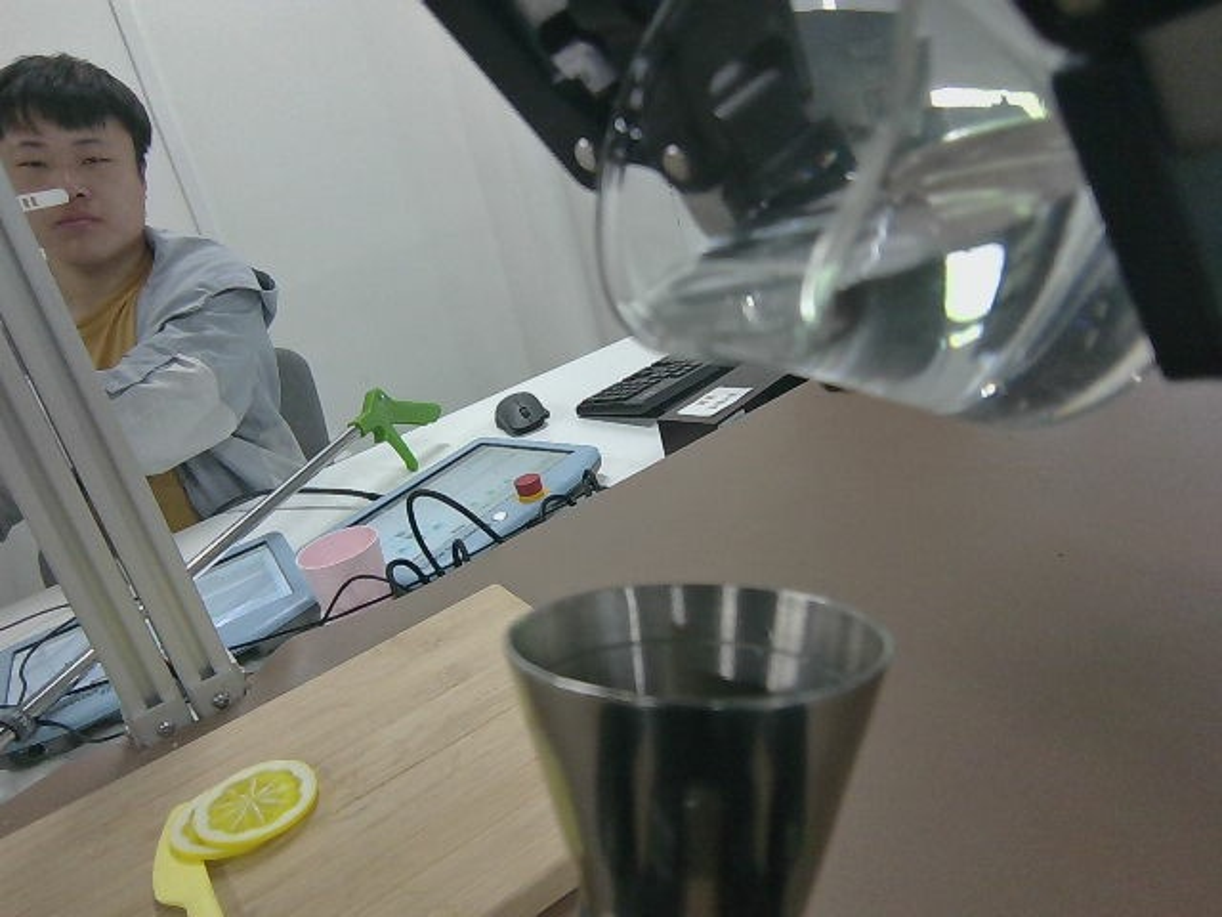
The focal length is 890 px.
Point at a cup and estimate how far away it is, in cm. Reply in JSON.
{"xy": [697, 715], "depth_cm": 9.0}
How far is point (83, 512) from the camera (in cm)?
48.6
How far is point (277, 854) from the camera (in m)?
0.40
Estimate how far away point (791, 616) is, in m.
0.12
